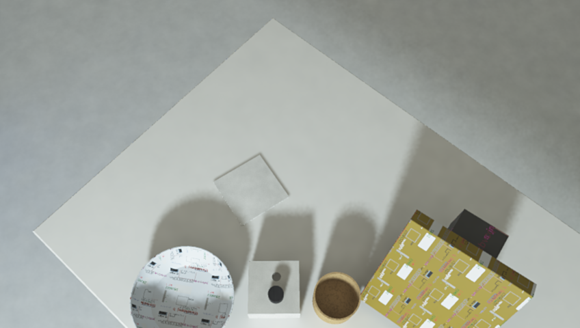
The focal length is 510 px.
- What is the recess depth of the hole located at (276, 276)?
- 0.4 in
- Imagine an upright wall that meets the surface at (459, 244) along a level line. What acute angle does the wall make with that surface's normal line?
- 26°
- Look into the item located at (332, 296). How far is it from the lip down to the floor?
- 1.5 in
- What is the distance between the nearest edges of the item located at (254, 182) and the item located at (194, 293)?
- 2.6 in
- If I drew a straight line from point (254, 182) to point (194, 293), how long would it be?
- 7.2 in
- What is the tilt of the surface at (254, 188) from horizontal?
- 0°
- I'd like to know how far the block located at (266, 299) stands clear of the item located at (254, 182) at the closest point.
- 2.4 in
